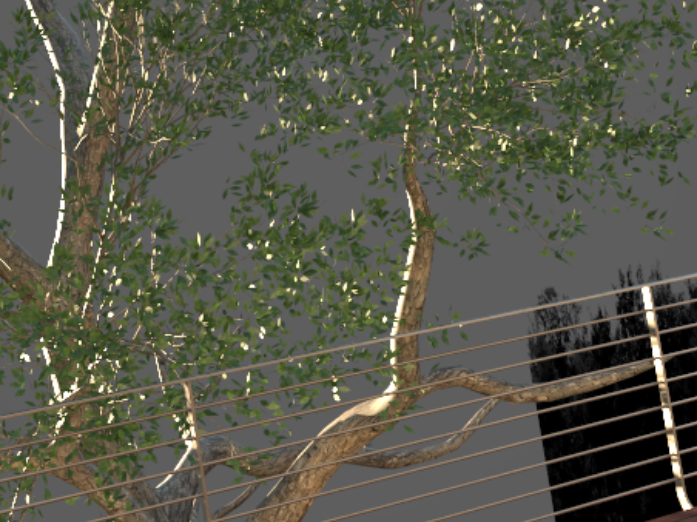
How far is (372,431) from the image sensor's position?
35.9 feet

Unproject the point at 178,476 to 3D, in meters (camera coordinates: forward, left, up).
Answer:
(12.76, 1.53, -1.93)

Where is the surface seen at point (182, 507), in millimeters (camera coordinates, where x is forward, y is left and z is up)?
(12482, 1456, -2154)

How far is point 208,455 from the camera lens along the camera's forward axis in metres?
13.3

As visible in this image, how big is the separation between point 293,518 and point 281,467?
2.70m

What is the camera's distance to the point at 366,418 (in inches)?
431

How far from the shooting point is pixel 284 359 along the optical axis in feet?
13.7

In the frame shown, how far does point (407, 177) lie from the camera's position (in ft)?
30.6

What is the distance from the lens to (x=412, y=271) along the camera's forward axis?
9848mm

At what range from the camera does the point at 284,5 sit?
7.72 m

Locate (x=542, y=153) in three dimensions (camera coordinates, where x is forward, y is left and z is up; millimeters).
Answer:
(7213, -1032, 576)

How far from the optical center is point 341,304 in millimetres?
7423

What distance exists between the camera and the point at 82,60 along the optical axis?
42.6ft
